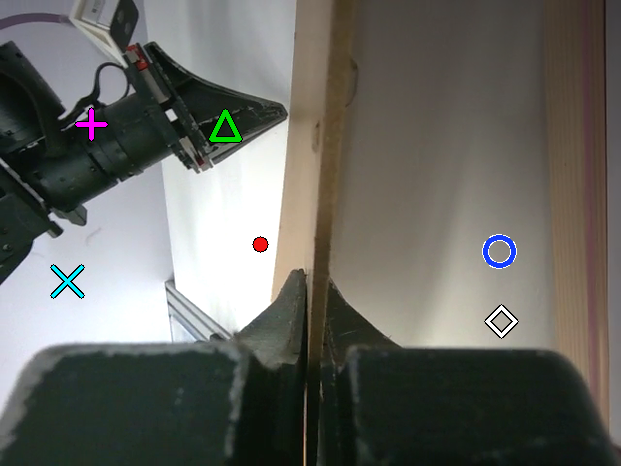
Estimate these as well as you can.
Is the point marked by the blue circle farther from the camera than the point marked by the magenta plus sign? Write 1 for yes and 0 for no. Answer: 0
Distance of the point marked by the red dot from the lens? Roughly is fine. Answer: 18 inches.
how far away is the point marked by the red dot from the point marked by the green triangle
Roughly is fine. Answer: 6 inches.
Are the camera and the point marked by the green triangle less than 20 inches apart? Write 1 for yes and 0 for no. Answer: 1
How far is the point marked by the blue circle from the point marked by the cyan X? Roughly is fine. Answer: 26 inches.
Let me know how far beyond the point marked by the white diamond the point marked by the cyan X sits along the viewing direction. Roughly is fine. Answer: 15 inches.
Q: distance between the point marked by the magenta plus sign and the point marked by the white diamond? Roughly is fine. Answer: 13 inches.
